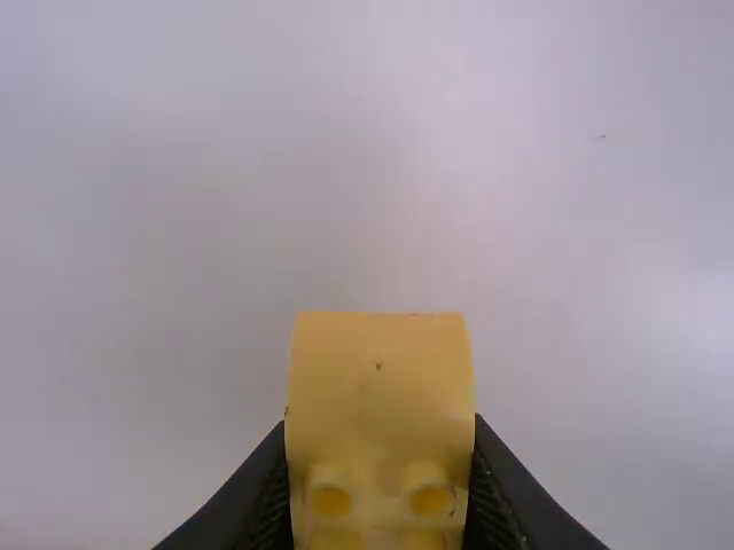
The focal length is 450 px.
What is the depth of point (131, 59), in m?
0.141
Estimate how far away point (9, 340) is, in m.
0.168
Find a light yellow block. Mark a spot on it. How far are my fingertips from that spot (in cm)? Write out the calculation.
Where the fingertips would meet: at (379, 441), depth ~ 9.5 cm
Light yellow block: at (381, 415), depth ~ 7.7 cm
Forward = object depth - fingertip depth = 7.7 - 9.5 = -1.8 cm
Right of the fingertips ~ 0.0 cm
Down from the fingertips ~ -1.1 cm
Total distance = sqrt(forward**2 + right**2 + down**2) = sqrt((-1.8)**2 + 0.0**2 + (-1.1)**2) = 2.1 cm
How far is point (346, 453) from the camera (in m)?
0.076
